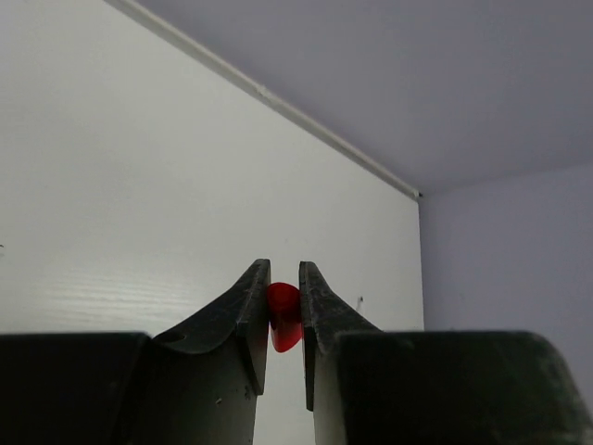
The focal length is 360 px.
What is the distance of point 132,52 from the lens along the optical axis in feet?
1.26

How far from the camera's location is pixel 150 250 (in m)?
0.37

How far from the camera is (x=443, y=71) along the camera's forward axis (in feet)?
1.59

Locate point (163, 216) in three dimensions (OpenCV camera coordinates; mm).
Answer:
(-143, -12, 382)

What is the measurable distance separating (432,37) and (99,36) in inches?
14.49

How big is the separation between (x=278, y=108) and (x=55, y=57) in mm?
299

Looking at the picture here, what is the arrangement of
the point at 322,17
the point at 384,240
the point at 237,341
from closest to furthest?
the point at 237,341 → the point at 322,17 → the point at 384,240

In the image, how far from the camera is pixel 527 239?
0.75 meters

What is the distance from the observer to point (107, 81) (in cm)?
36.0

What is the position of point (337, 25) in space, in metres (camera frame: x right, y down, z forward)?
(0.045, -0.236, 0.421)

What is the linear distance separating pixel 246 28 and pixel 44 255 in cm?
33.0

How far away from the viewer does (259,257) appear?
18.69 inches

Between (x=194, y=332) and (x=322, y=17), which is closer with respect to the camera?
(x=194, y=332)

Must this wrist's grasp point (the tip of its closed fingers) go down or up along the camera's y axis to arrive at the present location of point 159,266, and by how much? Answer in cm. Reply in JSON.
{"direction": "down", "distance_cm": 2.4}

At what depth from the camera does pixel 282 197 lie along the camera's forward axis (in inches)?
20.70

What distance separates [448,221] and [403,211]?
13.9 centimetres

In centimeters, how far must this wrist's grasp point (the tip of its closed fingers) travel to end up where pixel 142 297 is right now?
25.6

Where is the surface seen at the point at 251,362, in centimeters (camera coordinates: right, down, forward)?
(-1.2, 3.3, 8.9)

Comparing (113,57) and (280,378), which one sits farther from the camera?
(280,378)

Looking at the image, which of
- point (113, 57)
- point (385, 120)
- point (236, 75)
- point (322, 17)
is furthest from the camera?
point (385, 120)

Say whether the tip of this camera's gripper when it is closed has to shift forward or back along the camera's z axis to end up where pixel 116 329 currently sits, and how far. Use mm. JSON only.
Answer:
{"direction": "forward", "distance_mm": 180}

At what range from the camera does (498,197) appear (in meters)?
0.81

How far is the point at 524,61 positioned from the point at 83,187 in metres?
0.53

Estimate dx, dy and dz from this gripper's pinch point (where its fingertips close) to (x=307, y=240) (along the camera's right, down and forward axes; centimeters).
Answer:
(1.8, 0.3, 40.3)

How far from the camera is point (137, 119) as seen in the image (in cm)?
37.8

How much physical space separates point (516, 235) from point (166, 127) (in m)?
0.72

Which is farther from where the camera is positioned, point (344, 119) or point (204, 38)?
point (344, 119)
